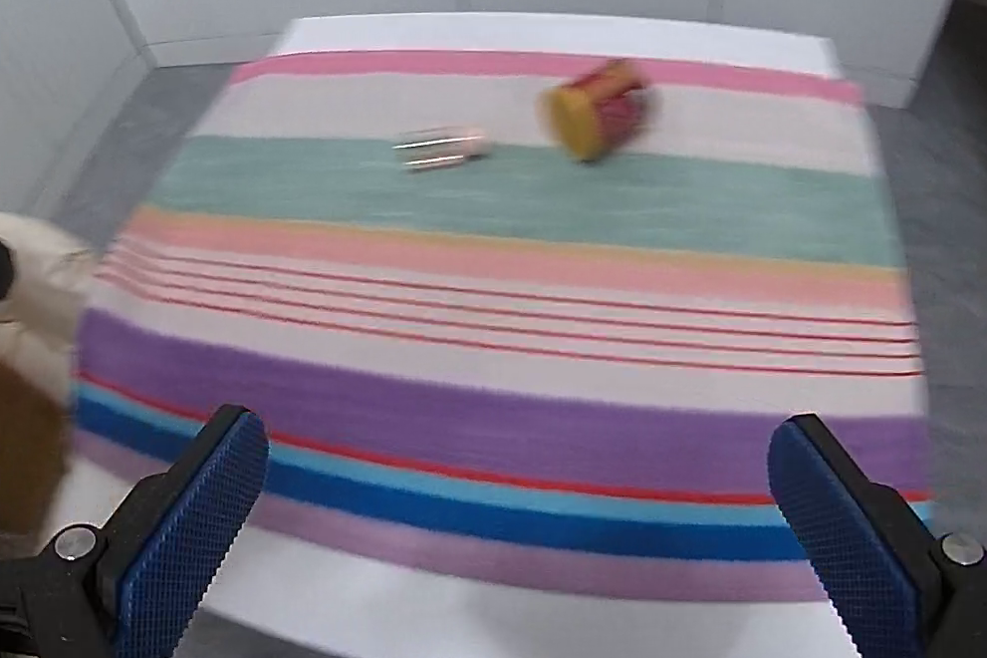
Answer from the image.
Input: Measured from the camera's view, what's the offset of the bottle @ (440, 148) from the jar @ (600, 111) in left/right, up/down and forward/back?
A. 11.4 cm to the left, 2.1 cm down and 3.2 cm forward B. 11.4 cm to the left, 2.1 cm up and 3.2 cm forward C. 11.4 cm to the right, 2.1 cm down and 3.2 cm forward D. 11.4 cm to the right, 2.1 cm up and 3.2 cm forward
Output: A. 11.4 cm to the left, 2.1 cm down and 3.2 cm forward
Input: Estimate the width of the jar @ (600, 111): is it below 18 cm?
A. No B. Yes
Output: B. Yes
